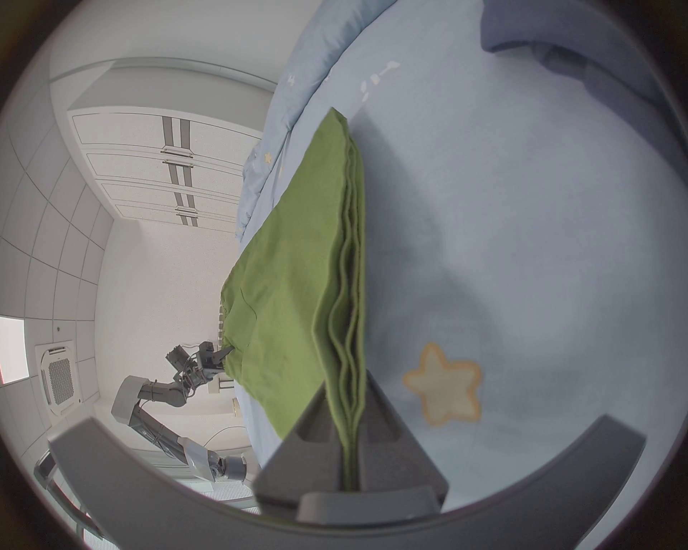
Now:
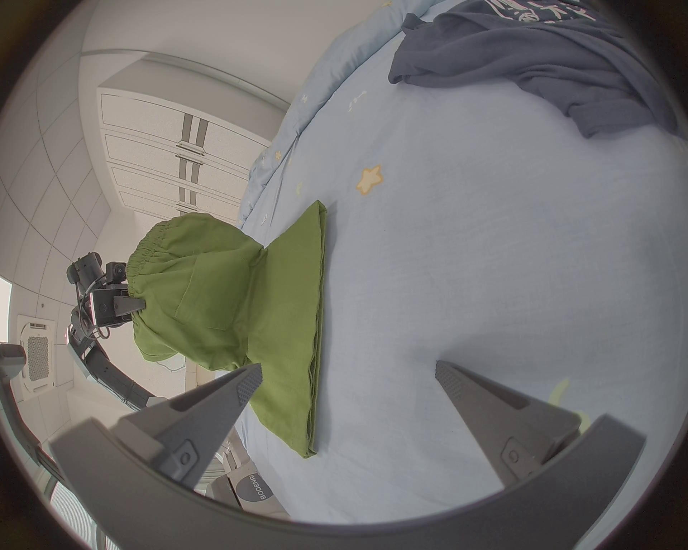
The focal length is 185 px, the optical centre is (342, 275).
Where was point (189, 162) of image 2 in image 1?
[179, 167]
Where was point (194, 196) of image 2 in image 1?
[191, 200]
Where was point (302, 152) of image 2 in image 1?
[294, 164]
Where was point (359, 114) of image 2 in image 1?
[395, 116]
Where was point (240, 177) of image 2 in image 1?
[237, 174]
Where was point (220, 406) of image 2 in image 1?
on the gripper
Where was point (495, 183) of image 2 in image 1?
out of view
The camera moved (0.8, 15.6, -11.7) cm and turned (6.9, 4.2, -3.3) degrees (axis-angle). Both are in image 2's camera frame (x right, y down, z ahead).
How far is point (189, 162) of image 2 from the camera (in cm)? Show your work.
Match in image 1: (179, 167)
Lens distortion: too large to triangulate
Estimated depth ~ 106.3 cm
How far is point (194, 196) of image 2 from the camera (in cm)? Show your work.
Match in image 1: (191, 200)
Lens distortion: too large to triangulate
Estimated depth ~ 142.0 cm
